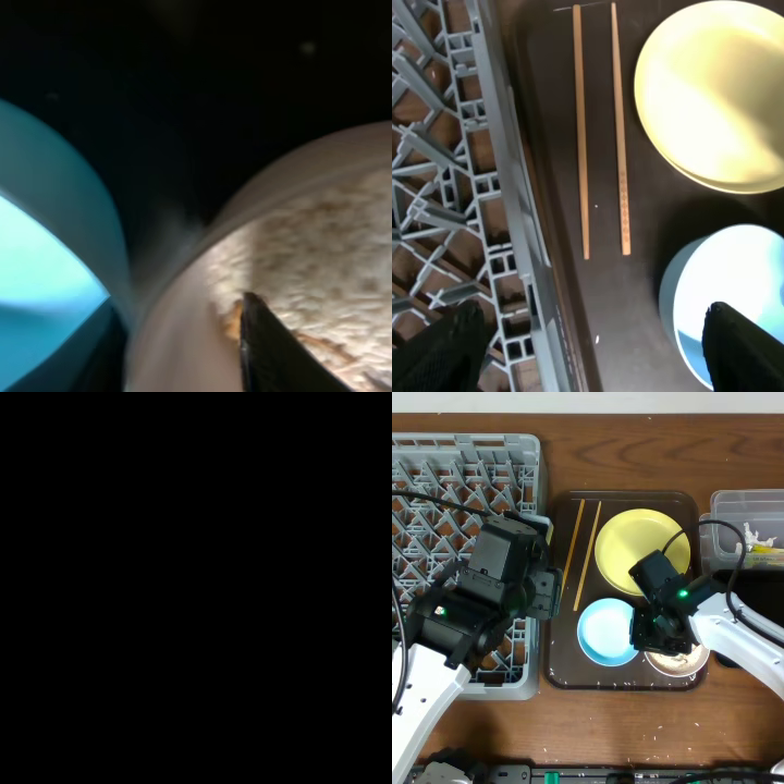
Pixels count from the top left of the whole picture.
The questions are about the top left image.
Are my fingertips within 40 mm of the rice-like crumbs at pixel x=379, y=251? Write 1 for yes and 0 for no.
0
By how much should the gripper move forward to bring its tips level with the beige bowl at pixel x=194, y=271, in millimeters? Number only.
11
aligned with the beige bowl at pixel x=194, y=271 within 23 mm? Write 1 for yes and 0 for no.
1
